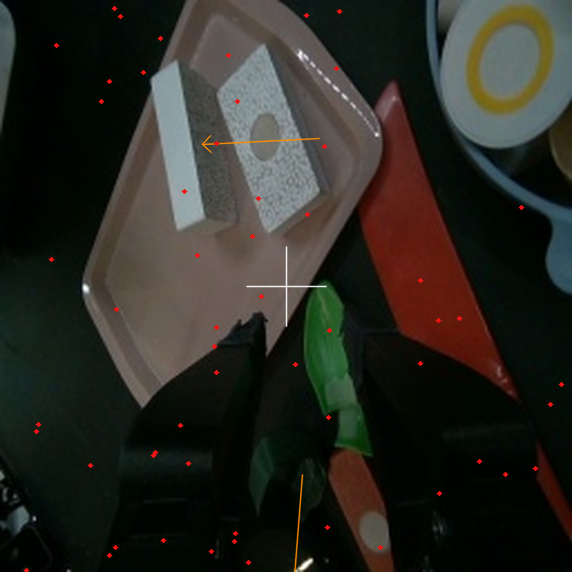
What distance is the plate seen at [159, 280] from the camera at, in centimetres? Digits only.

26.7

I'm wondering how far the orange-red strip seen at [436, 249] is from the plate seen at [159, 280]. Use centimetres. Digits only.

19.5

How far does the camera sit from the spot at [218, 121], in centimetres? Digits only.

23.3

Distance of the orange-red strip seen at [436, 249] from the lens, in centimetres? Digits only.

18.3

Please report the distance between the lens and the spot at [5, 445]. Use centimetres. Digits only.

37.2

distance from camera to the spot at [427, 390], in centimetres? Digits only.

8.3

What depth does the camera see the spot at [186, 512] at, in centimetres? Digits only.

7.0

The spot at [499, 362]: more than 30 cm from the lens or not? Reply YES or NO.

NO.

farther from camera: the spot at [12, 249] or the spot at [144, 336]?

spot at [12, 249]

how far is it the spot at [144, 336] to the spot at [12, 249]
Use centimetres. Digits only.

19.4

